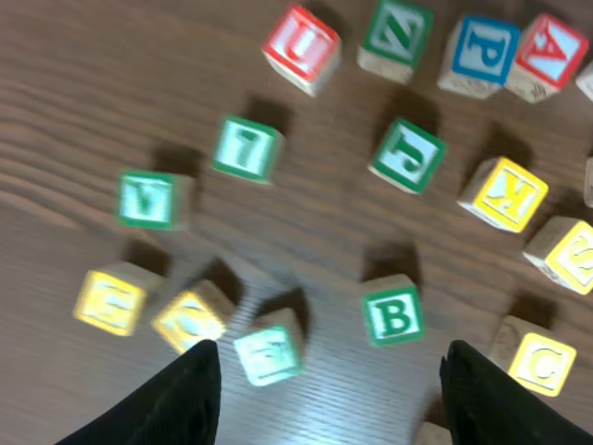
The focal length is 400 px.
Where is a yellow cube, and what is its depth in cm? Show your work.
Pixel: (504, 193)
Endpoints: (474, 175), (533, 212)
Apparent span = √((533 − 474)² + (212 − 175)²) = 70 px
Actual span ≈ 3.6 cm
Distance from the camera = focal length × actual span / apparent span = 400 × 3.6 / 70 = 20.6 cm
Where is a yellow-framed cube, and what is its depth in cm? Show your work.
Pixel: (192, 320)
Endpoints: (169, 344), (223, 293)
Apparent span = √((223 − 169)² + (344 − 293)²) = 74 px
Actual span ≈ 4.1 cm
Distance from the camera = focal length × actual span / apparent span = 400 × 4.1 / 74 = 22.2 cm
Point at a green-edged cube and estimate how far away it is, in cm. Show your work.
Pixel: (412, 152)
Endpoints: (381, 142), (434, 172)
Apparent span = √((434 − 381)² + (172 − 142)²) = 61 px
Actual span ≈ 3.2 cm
Distance from the camera = focal length × actual span / apparent span = 400 × 3.2 / 61 = 21.0 cm
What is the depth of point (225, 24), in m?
0.239
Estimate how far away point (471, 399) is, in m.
0.078
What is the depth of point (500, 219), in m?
0.212
